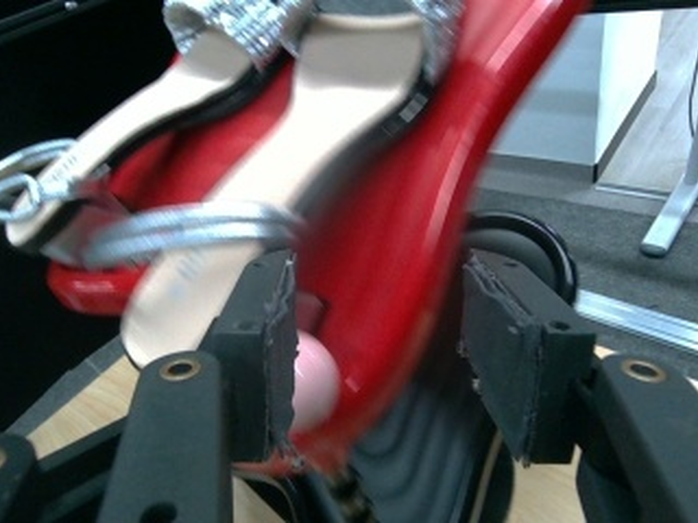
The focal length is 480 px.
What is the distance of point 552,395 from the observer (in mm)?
76

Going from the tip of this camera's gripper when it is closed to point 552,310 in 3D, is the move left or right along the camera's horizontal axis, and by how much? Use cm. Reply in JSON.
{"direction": "right", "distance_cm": 2.7}

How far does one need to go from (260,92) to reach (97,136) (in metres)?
0.10

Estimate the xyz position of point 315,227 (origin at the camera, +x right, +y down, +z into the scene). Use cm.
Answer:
(-1.4, -1.4, 19.9)

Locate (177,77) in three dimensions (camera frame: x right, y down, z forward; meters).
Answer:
(-0.108, -0.117, 0.296)

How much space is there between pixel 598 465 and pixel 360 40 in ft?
0.66

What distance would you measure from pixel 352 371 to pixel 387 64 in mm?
130

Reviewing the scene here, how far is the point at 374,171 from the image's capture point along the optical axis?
20.2 cm

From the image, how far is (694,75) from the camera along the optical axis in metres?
2.08

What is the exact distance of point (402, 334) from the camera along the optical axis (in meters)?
0.17

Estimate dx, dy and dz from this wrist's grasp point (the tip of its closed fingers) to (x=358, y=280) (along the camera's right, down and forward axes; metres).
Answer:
(-0.003, 0.001, 0.074)

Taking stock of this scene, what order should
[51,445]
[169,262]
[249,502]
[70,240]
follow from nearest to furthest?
[169,262] → [70,240] → [249,502] → [51,445]

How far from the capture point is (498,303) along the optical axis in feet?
0.29

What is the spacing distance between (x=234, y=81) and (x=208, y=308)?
15.3 centimetres

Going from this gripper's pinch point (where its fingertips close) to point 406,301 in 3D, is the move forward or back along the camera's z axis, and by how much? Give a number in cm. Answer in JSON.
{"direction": "forward", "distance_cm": 5.9}

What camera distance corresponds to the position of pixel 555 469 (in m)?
0.44

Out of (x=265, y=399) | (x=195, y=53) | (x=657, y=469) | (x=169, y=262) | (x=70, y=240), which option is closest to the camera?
(x=657, y=469)

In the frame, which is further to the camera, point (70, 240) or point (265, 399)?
point (70, 240)

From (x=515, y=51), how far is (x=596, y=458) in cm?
17.1

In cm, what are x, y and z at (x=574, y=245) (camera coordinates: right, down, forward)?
(71.9, -5.3, 152.1)

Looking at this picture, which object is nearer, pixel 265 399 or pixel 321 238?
pixel 265 399

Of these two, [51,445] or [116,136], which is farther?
[51,445]

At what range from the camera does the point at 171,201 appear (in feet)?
0.92

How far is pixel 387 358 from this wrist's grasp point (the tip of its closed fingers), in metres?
0.06

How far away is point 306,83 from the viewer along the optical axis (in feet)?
0.72

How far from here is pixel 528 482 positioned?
43.4cm
